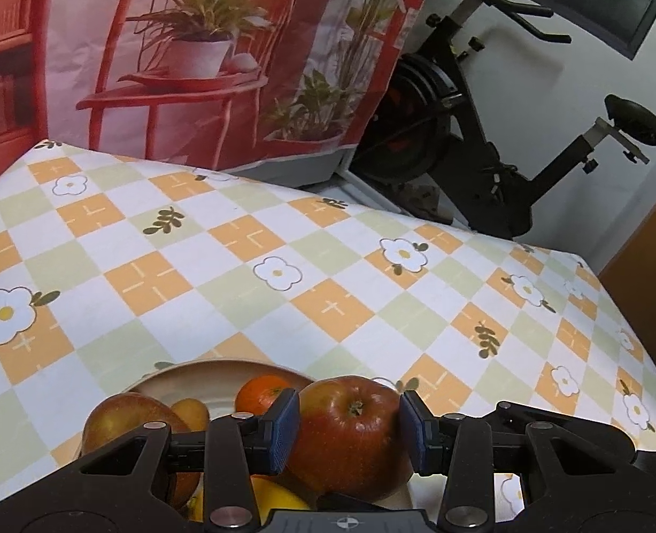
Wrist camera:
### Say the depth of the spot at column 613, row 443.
151 millimeters

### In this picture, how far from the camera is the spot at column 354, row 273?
387 millimeters

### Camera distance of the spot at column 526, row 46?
1190 millimeters

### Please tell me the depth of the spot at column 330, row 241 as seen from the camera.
414 millimeters

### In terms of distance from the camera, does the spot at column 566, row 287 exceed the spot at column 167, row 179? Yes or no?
yes

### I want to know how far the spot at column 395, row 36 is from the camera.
1075 millimeters

